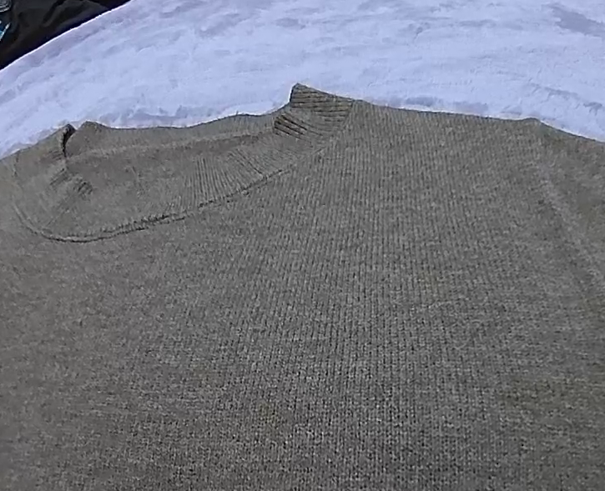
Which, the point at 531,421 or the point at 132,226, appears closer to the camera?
the point at 531,421

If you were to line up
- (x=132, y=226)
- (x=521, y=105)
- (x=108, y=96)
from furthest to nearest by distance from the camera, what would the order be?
(x=108, y=96) → (x=521, y=105) → (x=132, y=226)

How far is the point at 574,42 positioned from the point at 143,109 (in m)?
0.260

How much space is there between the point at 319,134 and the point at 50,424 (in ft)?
0.469

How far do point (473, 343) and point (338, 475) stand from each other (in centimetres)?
4.5

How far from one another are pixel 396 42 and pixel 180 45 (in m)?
0.161

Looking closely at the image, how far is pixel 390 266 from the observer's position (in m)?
0.141

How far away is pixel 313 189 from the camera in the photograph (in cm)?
17.7

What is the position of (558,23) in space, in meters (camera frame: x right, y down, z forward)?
(0.167, -0.167, 0.308)

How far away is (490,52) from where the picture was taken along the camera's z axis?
0.273 meters

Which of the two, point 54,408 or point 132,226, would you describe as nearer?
point 54,408

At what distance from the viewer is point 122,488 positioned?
0.106m

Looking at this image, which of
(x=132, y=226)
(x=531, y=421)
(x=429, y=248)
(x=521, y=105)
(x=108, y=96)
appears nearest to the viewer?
(x=531, y=421)

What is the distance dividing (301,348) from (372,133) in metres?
0.104

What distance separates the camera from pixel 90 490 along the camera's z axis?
0.352 ft

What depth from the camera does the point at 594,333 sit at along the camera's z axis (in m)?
0.110

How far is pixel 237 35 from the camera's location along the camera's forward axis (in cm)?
36.0

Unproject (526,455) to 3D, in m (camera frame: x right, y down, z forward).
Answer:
(0.045, 0.042, 0.091)

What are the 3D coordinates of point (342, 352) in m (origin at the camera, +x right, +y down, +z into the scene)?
(0.009, 0.026, 0.121)

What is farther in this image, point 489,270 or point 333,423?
point 489,270

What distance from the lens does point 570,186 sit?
155mm

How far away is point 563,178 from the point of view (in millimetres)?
158

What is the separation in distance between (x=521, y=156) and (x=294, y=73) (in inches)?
6.08
